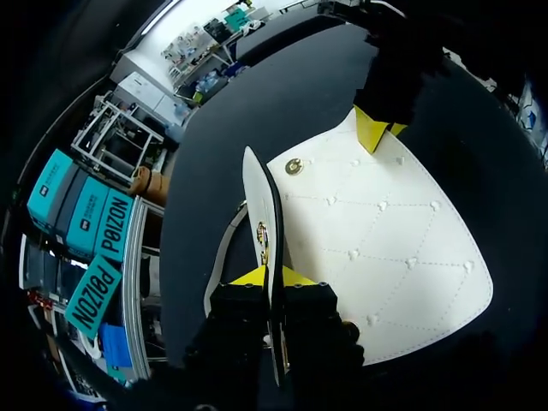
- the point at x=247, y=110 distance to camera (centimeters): 34.3
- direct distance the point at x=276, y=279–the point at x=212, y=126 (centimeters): 42.2
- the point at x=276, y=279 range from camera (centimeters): 10.1
